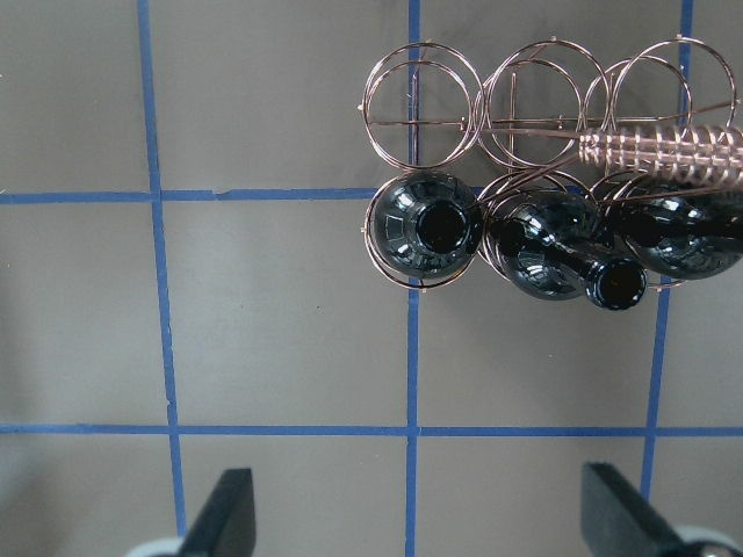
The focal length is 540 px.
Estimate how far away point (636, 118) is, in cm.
48.4
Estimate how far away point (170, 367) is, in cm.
54.2
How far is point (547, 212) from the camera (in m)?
0.337
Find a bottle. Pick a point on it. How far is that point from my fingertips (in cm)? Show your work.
Where the fingertips would meet: at (414, 476), depth ≈ 16.0 cm
Bottle: at (548, 243), depth ≈ 32.0 cm
Ahead = object depth − fingertip depth = 32.0 − 16.0 = 16.0 cm
Right of the fingertips ≈ 9.1 cm
Down from the fingertips ≈ -7.9 cm
Distance = √(ahead² + right² + down²) = √(16.0² + 9.1² + (-7.9)²) = 20.0 cm
